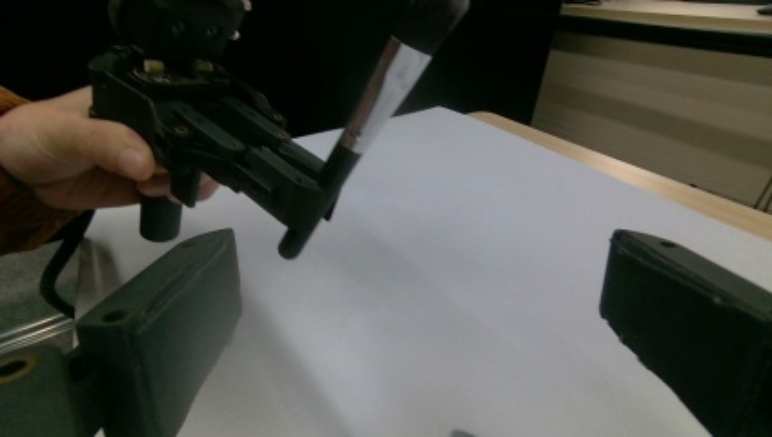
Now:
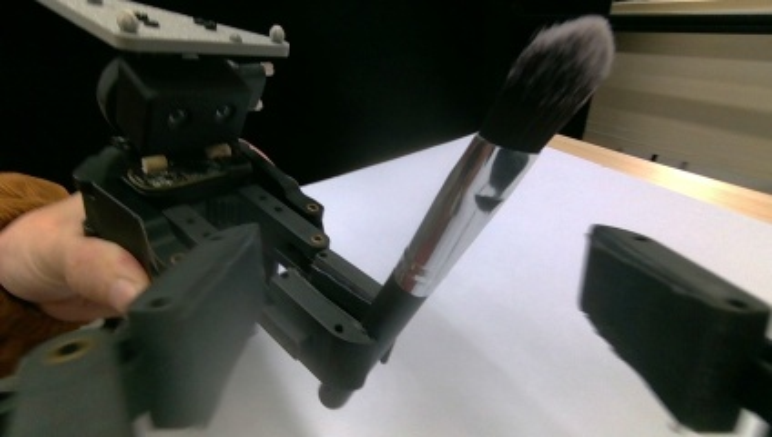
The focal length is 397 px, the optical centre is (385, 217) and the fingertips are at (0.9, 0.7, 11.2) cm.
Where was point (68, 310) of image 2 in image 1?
[55, 196]
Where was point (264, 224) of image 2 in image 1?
[241, 123]
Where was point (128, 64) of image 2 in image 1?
out of view
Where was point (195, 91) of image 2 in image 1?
[194, 9]
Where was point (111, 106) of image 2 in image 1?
[121, 17]
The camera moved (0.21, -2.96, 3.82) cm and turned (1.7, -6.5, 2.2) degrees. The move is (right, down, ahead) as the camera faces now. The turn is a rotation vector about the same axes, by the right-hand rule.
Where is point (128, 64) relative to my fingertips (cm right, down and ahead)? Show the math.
Same point in image 1: out of view, so can't triangulate
Depth by eye ≈ 13.4 cm
Right of the camera = (x - centre x) · depth / focal length = (128 - 385) · 13.4 / 397 = -8.7 cm
Down from the camera = (y - centre y) · depth / focal length = (64 - 217) · 13.4 / 397 = -5.2 cm
Offset = (right, down, depth) - fingertips = (-8.7, -5.2, 13.4) - (0.9, 0.7, 11.2) = (-9.6, -5.9, 2.2) cm
If I closed now, would that point be between the fingertips? no
